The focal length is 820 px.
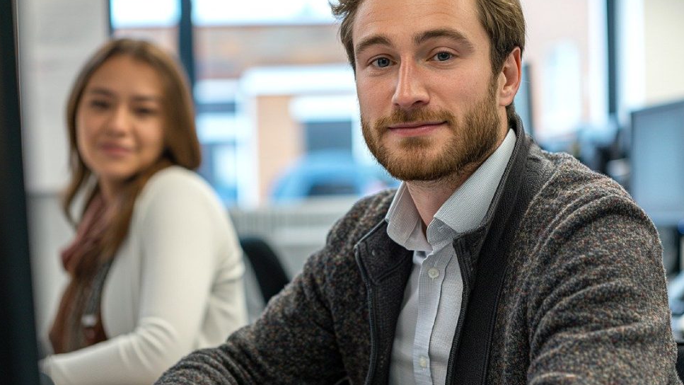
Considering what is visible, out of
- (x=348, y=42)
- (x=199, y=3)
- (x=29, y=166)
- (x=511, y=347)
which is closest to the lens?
(x=29, y=166)

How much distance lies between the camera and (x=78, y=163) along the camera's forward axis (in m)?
2.11

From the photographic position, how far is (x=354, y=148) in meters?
5.08

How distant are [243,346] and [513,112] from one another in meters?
0.54

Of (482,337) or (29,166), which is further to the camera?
(482,337)

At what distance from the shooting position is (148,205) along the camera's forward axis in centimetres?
169

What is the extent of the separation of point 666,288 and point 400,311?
0.39 meters

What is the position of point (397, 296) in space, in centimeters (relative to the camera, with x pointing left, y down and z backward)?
(-8, 15, -117)

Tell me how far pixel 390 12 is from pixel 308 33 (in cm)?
388

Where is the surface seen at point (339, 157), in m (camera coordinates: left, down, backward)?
(0.02, -0.22, -5.05)

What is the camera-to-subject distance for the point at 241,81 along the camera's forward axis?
4964 millimetres

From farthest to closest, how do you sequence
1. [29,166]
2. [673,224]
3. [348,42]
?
1. [673,224]
2. [348,42]
3. [29,166]

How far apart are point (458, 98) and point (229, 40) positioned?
396cm

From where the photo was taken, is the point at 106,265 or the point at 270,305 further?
the point at 106,265

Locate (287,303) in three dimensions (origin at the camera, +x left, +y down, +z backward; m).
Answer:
(0.09, 0.17, -1.29)

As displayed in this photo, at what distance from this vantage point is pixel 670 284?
2.89 meters

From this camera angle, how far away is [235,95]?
4.95m

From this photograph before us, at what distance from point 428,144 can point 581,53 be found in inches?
180

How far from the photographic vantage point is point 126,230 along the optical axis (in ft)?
5.70

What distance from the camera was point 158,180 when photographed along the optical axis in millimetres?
1745

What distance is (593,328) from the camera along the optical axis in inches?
33.0

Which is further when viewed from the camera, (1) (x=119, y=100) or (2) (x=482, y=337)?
(1) (x=119, y=100)

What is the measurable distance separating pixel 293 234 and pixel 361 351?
10.9ft
